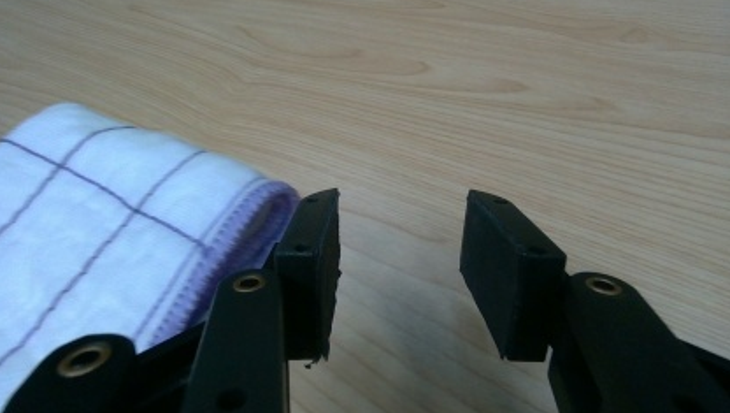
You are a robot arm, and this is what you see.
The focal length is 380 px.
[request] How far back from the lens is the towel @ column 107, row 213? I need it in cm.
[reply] 13.6
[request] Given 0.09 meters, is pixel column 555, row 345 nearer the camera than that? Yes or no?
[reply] Yes
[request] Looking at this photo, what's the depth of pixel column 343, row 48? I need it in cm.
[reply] 22.1
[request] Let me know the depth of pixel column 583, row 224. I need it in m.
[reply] 0.134
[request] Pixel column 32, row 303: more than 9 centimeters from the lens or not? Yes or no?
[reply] Yes
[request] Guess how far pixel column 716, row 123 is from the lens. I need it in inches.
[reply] 6.0
